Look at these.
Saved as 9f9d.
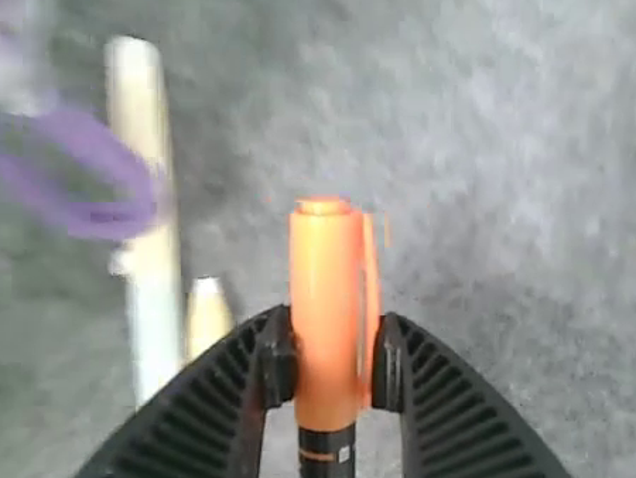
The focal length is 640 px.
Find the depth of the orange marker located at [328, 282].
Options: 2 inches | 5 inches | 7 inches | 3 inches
5 inches
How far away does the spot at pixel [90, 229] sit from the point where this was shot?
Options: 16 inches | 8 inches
8 inches
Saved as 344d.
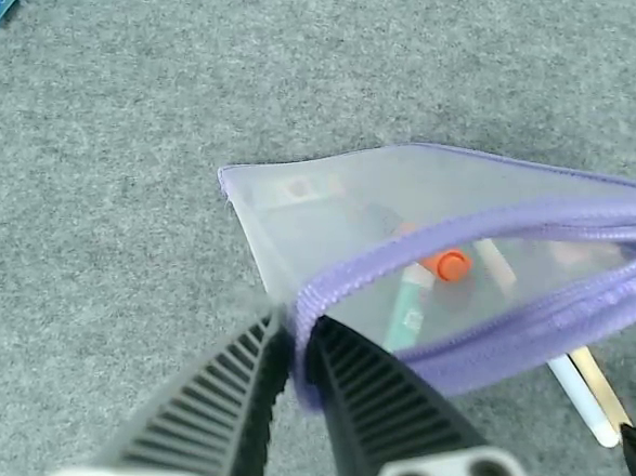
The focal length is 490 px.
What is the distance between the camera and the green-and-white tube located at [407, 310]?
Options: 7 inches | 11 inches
11 inches
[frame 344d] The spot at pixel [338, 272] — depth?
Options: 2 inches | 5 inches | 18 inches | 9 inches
5 inches
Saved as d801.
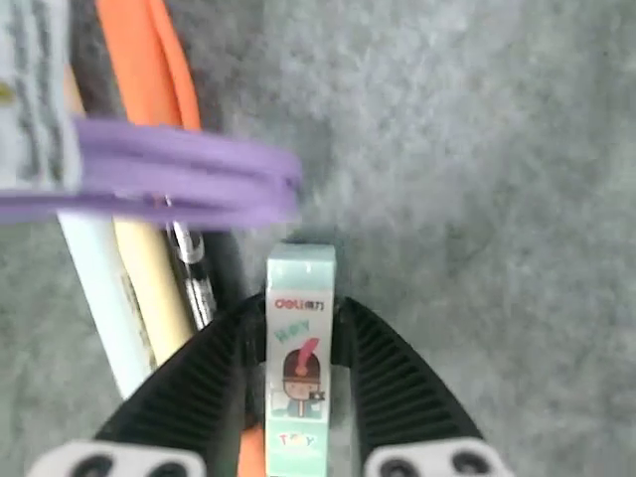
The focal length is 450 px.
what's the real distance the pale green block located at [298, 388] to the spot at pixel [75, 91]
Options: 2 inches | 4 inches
4 inches
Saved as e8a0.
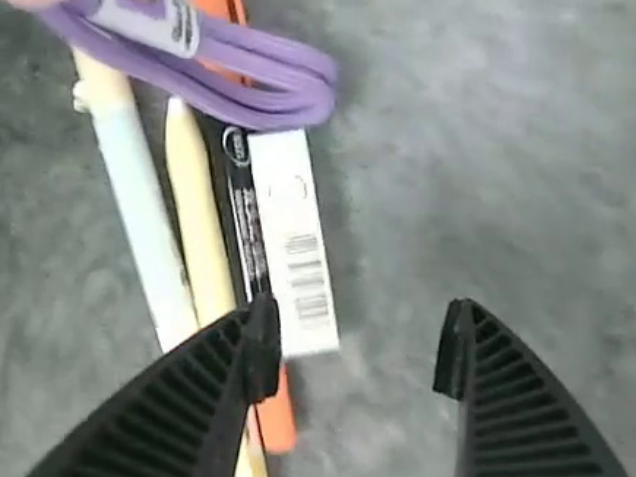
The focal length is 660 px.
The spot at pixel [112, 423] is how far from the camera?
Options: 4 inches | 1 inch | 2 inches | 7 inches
4 inches
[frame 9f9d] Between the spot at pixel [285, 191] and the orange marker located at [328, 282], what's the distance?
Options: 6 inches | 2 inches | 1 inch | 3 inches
3 inches
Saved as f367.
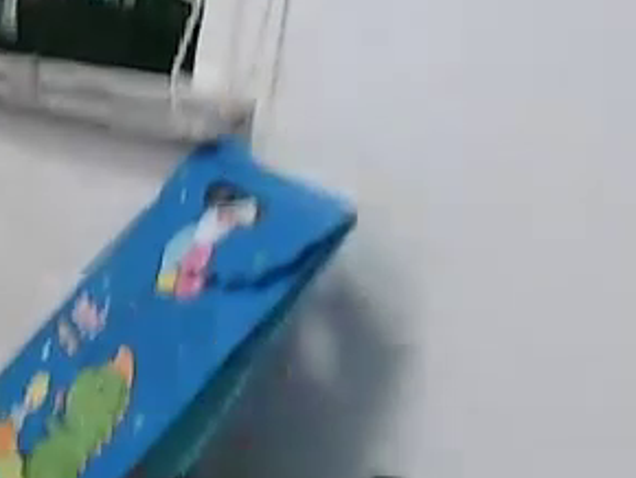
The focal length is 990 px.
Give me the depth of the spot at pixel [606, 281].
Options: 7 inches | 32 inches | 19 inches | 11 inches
19 inches
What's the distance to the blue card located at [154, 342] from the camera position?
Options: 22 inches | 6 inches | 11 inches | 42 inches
22 inches
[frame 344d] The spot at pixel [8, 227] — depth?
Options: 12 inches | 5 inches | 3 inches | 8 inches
12 inches
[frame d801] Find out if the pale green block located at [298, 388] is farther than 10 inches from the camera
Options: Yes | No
No
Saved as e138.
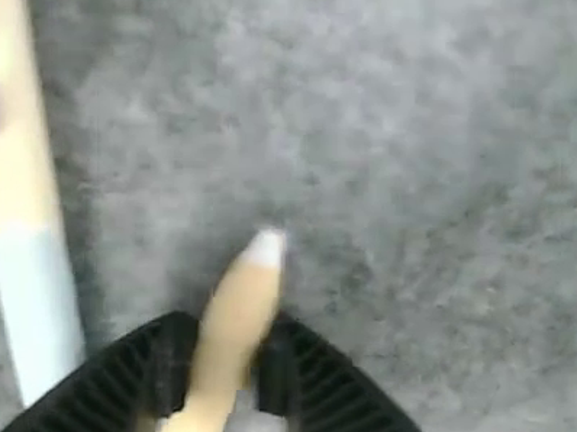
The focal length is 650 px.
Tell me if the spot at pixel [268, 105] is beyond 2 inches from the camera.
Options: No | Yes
Yes
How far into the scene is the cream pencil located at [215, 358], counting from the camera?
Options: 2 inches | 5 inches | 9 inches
5 inches
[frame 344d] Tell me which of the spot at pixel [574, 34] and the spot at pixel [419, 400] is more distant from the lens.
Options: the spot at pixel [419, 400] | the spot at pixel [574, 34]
the spot at pixel [574, 34]
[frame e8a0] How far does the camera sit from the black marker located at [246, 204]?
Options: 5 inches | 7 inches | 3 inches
7 inches
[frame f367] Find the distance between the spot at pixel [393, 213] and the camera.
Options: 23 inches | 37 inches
23 inches
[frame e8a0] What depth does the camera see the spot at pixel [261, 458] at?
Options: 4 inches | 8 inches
8 inches
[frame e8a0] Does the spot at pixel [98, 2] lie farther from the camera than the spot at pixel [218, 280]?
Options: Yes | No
No
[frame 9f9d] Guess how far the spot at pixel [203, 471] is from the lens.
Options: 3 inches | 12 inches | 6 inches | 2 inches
3 inches
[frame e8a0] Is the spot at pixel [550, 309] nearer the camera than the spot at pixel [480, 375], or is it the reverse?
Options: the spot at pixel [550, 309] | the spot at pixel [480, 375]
the spot at pixel [480, 375]
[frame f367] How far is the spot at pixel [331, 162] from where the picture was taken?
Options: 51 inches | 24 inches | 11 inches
24 inches
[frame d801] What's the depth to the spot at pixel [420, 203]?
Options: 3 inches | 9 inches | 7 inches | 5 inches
5 inches
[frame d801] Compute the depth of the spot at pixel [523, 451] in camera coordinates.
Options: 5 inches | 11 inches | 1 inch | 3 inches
5 inches
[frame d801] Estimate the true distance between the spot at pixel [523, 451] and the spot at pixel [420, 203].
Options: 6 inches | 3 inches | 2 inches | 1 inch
3 inches
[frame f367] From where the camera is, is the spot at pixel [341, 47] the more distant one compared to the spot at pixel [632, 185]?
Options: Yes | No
Yes
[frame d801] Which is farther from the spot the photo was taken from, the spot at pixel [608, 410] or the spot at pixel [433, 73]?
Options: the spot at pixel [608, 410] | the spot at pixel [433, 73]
the spot at pixel [608, 410]
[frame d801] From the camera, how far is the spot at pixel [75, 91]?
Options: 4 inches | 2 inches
4 inches
